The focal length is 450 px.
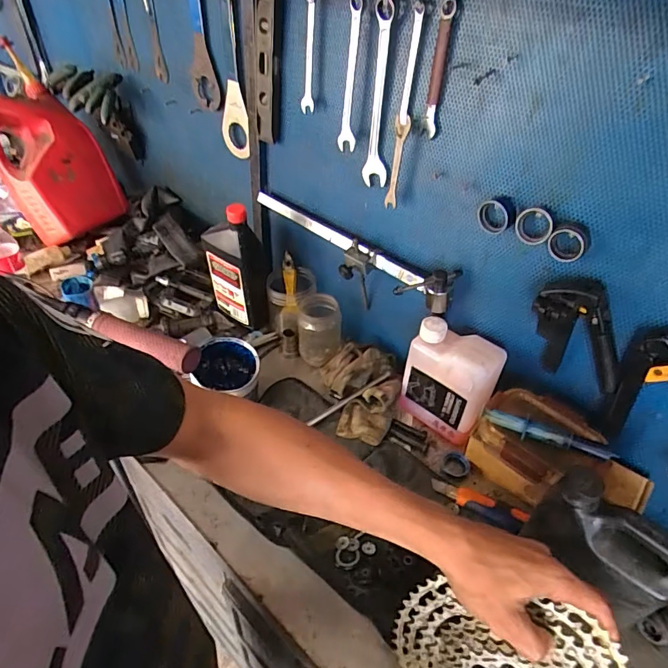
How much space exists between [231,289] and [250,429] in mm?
467

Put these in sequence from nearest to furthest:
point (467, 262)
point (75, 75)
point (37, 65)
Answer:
point (467, 262) < point (75, 75) < point (37, 65)

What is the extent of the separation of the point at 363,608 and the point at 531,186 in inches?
20.43

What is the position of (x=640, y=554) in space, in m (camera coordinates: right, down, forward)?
(0.287, 0.206, 0.413)

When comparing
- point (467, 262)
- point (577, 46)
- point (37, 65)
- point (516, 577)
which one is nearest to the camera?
point (516, 577)

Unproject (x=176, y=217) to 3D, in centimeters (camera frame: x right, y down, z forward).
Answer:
(-34.9, -25.9, 100.5)

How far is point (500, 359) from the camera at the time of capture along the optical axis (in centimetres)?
59.8

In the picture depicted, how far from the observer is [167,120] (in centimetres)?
90.7

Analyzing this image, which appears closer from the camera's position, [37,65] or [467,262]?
[467,262]

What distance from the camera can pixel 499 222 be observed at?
524 mm

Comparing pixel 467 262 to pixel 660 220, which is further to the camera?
pixel 467 262

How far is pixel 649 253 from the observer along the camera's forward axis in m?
0.449

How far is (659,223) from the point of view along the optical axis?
433 mm

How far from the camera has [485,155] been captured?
515 mm

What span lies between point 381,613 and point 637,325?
428mm

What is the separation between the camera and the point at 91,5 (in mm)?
893

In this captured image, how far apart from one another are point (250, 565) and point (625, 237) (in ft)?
1.851

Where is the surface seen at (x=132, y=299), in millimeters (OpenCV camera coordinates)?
(-385, -67, 865)

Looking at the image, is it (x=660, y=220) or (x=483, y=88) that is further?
(x=483, y=88)

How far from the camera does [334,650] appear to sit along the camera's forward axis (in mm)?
483

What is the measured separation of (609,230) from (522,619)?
380 millimetres

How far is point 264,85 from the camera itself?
0.677m

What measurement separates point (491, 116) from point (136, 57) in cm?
74.3
